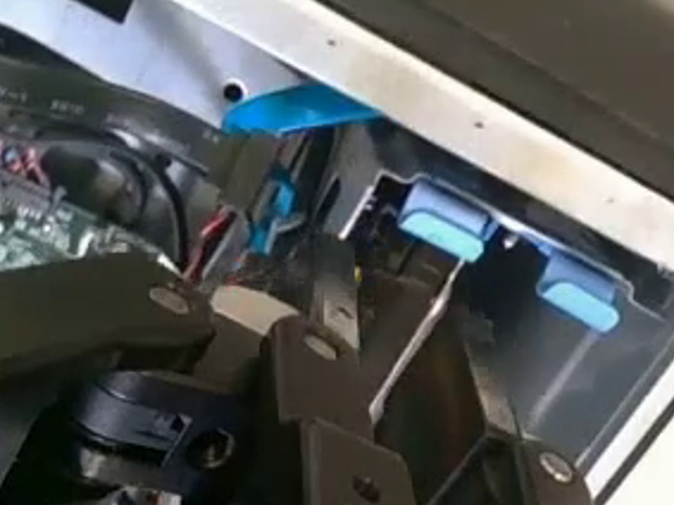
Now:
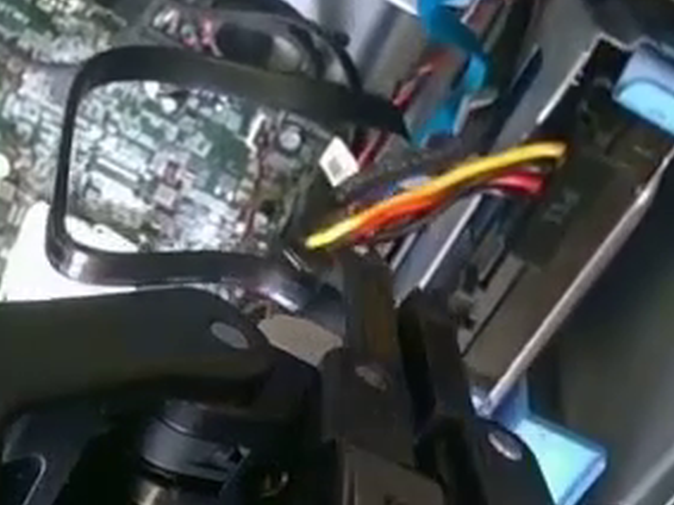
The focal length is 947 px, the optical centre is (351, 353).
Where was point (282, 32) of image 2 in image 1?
[105, 157]
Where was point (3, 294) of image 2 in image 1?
out of view
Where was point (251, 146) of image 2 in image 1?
hidden
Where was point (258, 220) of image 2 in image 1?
hidden
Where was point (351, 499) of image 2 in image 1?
on the gripper
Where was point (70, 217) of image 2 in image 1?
out of view
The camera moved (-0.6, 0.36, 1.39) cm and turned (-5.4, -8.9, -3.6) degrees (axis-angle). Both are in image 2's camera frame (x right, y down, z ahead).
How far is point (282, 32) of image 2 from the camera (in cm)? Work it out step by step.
In image 1: (105, 157)
Lens distortion: small
Without the rotation = (105, 157) rotated by (5.4, 8.9, 3.6) degrees = (268, 58)
Parallax in y = 58 - 32 = 26 px
Pixels from centre = 58 - 353 = -295 px
Depth = (focal length × move down - pixels from centre × move ahead) / parallax = (947 × 0.36 - (-295) × 1.39) / 26 = (340.92 - (-410.05)) / 26 = 750.97 / 26 = 28.9 cm
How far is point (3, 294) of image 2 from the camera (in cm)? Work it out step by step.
In image 1: out of view, so can't triangulate
Depth by eye ≈ 35.4 cm
